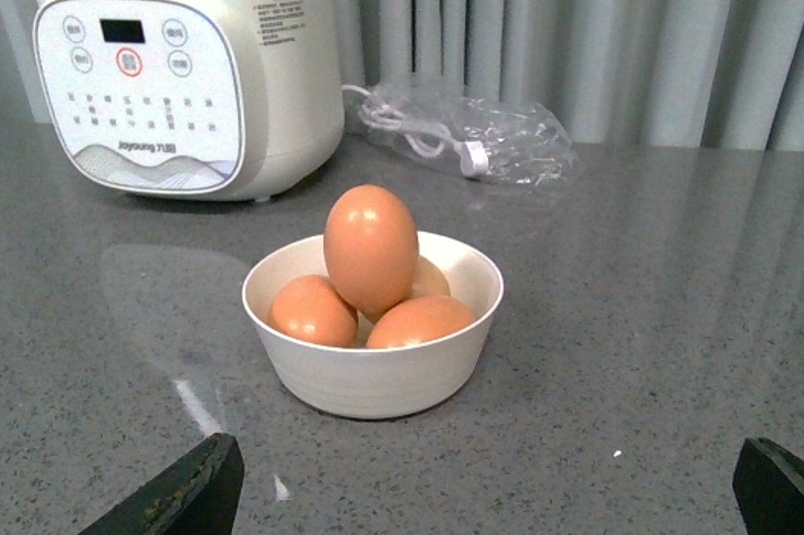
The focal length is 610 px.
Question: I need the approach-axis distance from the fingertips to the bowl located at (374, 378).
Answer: 4.9 in along the approach axis.

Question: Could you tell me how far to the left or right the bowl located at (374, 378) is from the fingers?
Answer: Roughly 1.2 in to the left.

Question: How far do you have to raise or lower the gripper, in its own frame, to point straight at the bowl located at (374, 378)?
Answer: You'd move 3.0 in down.

